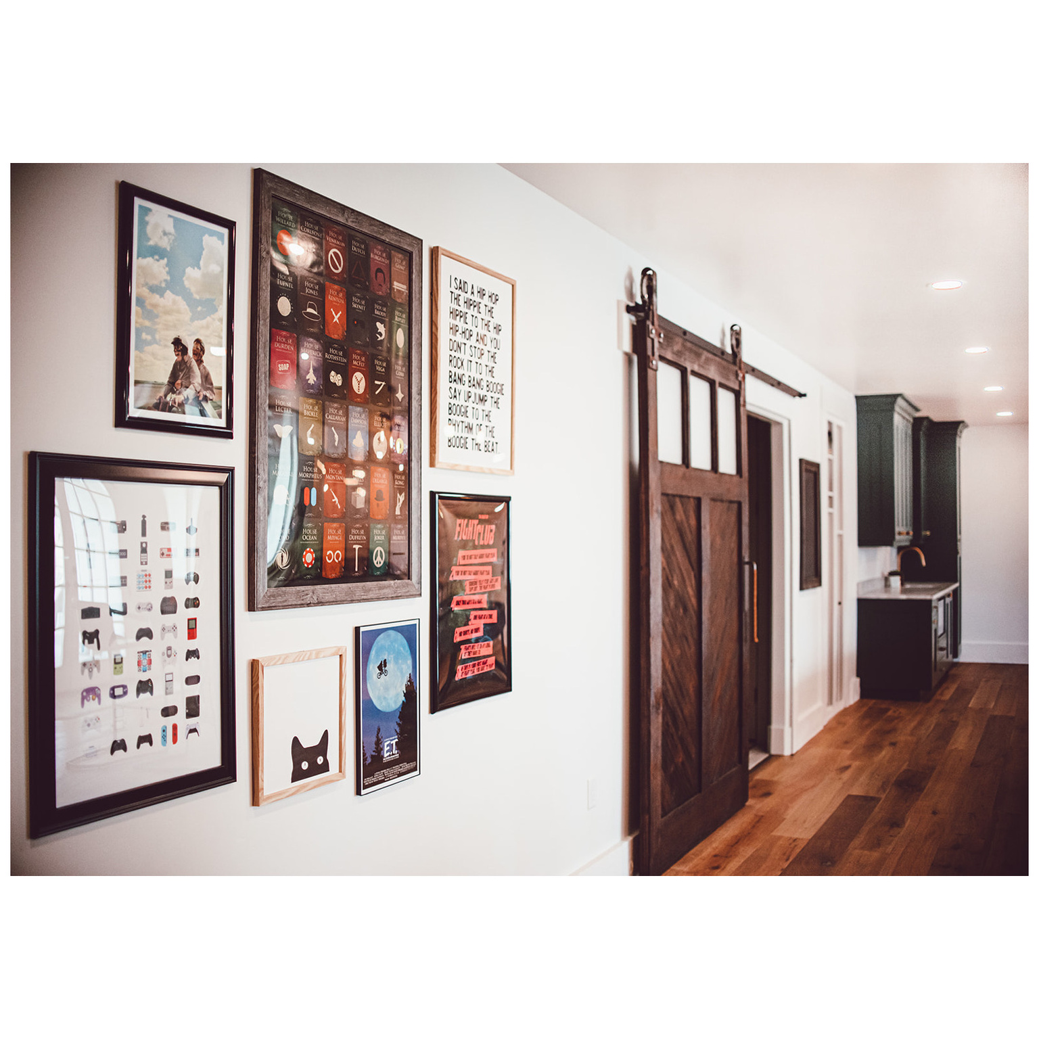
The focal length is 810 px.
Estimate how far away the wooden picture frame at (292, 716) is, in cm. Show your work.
Opposite edges: (298, 651), (298, 793)
Physical size ~ 30.2 cm
Size in the image = 793 - 651 = 142 px
Depth = focal length * physical size / size in the image = 810 * 30.2 / 142 = 172.3 cm
